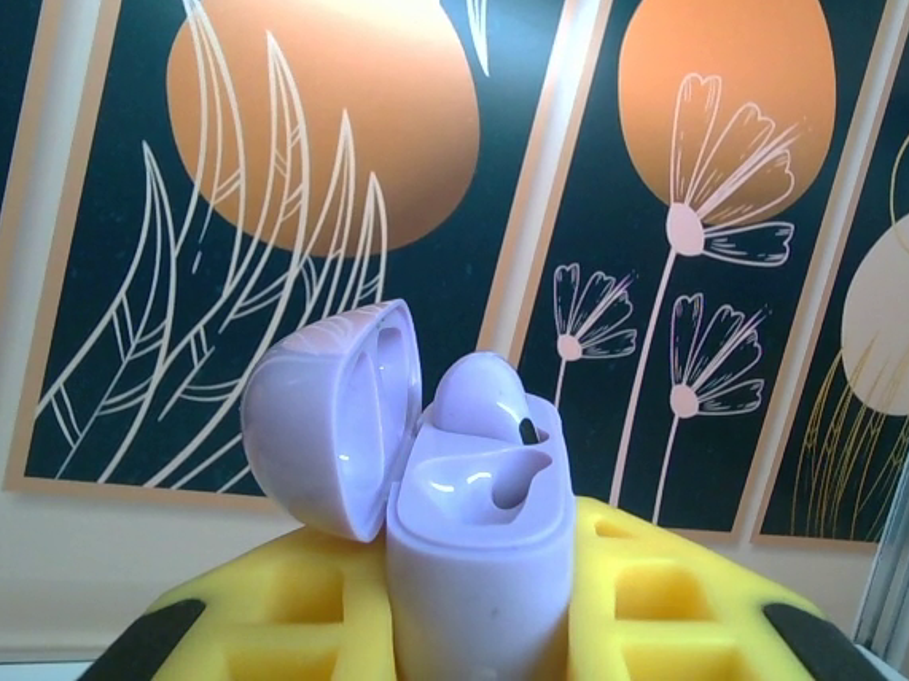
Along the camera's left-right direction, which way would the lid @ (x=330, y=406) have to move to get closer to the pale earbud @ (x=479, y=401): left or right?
right
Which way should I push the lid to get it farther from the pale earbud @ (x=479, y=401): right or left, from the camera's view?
left
